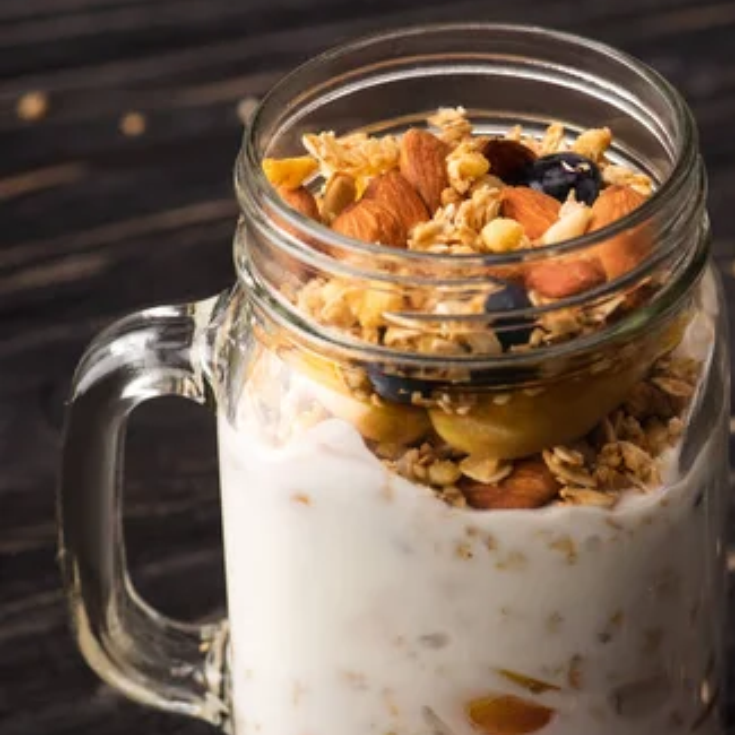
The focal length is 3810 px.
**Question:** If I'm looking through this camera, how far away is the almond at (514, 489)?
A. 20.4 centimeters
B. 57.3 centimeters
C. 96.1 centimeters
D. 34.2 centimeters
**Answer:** B.

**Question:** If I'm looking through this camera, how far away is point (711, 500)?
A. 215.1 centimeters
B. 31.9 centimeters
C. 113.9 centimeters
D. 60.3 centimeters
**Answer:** D.

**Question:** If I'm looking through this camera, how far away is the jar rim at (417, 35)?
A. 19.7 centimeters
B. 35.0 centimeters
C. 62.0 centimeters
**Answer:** C.

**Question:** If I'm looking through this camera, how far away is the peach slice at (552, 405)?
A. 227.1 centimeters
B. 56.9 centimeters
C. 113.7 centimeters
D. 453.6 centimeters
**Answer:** B.

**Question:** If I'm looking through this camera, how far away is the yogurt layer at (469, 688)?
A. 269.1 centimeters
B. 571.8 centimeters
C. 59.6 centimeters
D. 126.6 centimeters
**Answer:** C.

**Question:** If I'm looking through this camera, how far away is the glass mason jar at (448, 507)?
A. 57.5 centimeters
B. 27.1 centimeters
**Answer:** A.

